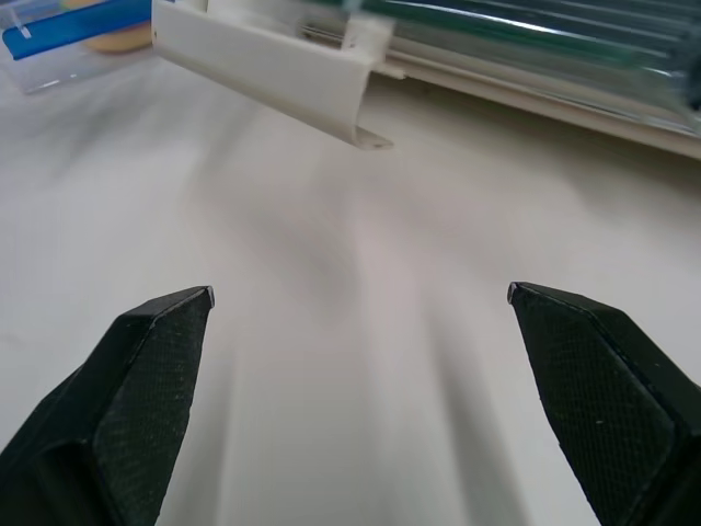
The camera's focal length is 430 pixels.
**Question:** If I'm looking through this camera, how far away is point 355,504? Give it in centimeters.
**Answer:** 12.2 cm

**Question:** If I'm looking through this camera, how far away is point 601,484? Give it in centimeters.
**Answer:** 6.7 cm

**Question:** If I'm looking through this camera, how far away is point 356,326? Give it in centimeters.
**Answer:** 16.3 cm

